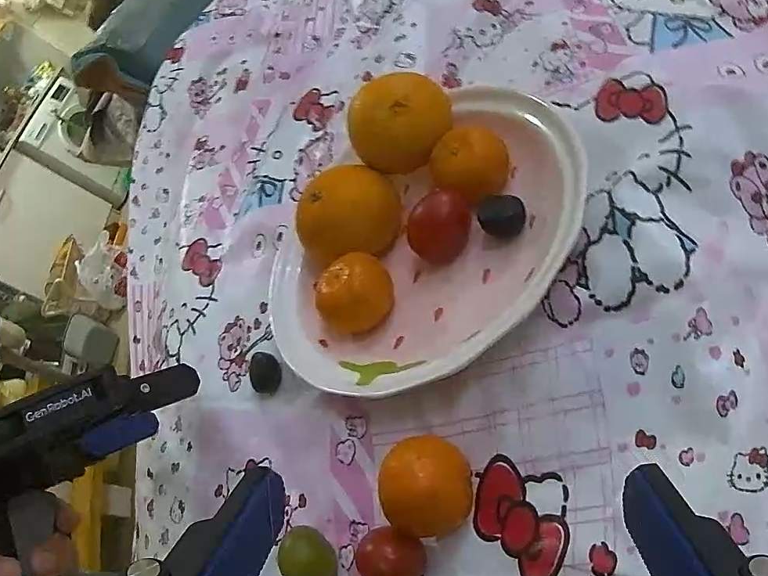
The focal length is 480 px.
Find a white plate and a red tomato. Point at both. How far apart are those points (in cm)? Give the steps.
White plate: at (448, 313), depth ~ 24.4 cm
Red tomato: at (440, 221), depth ~ 24.0 cm
Offset in the image plane ~ 4.7 cm
Depth offset = 24.4 - 24.0 = 0.4 cm
Straight-line distance = sqrt(offset in the image plane**2 + depth offset**2) = sqrt(4.7**2 + 0.4**2) = 4.7 cm
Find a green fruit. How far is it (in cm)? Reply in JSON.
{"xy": [305, 557], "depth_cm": 21.3}
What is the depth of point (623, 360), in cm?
18.7
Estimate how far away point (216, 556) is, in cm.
7.5
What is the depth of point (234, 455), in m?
0.28
